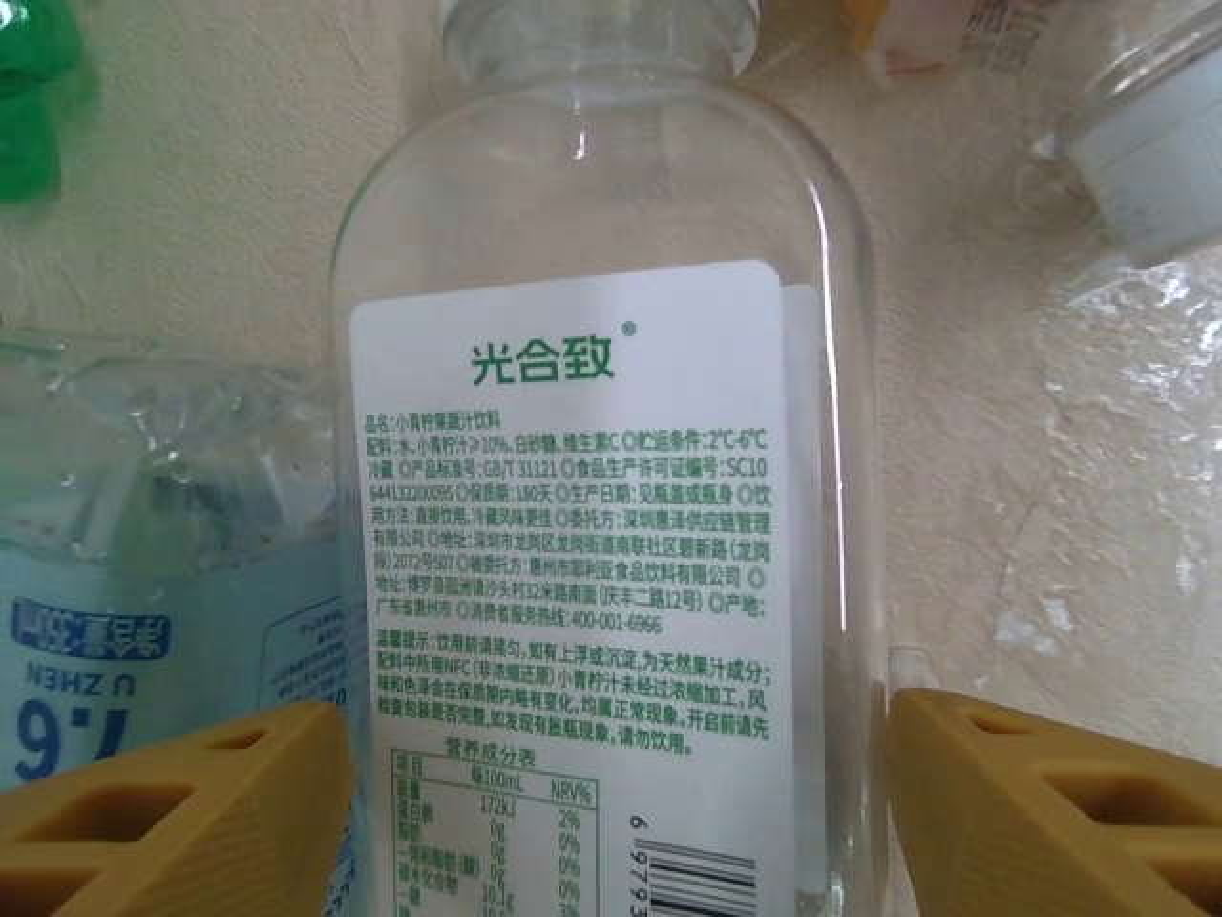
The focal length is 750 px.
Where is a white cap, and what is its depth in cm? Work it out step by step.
Location: (1142, 138)
Endpoints: (1139, 52), (1139, 266)
Apparent size = 266 - 52 = 214 px
Real size ≈ 2.3 cm
Depth = focal length * real size / apparent size = 750 * 2.3 / 214 = 8.1 cm
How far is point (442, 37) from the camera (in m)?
0.126
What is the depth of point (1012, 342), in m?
0.109
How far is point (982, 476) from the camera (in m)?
0.111
